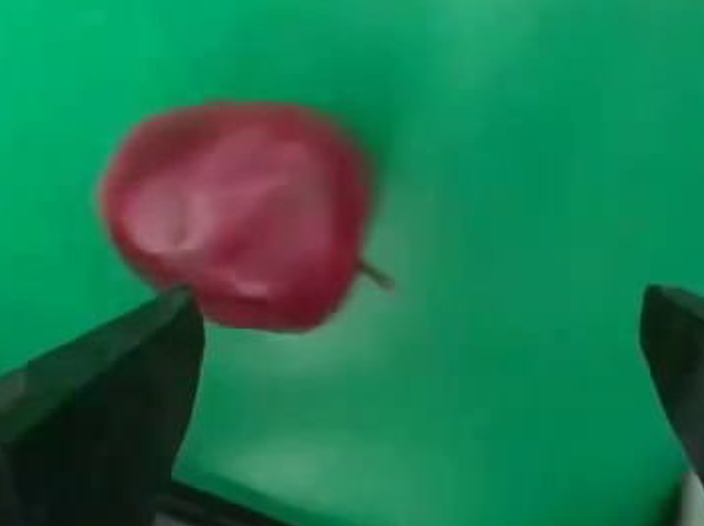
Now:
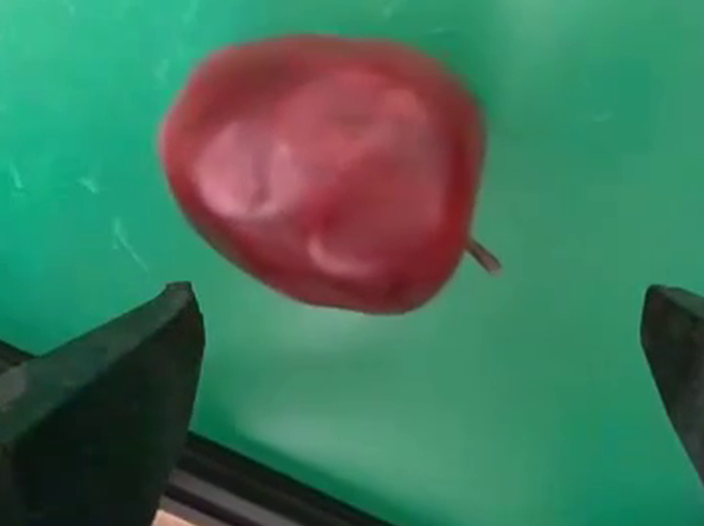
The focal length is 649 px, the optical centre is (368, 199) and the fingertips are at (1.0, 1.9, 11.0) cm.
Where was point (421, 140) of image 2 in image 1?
[310, 183]
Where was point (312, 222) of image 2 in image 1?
[224, 253]
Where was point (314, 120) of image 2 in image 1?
[223, 171]
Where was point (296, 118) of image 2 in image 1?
[209, 170]
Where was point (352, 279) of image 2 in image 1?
[259, 298]
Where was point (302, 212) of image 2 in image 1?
[216, 246]
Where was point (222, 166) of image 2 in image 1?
[149, 213]
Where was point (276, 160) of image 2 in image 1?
[193, 205]
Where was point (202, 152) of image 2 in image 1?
[133, 202]
